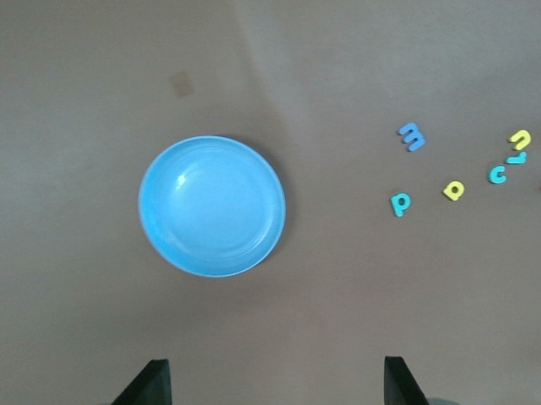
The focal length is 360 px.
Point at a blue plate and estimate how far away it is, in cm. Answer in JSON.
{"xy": [212, 209], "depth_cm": 51.4}
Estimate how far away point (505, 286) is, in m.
0.57
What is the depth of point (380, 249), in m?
0.54
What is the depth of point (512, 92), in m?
0.49
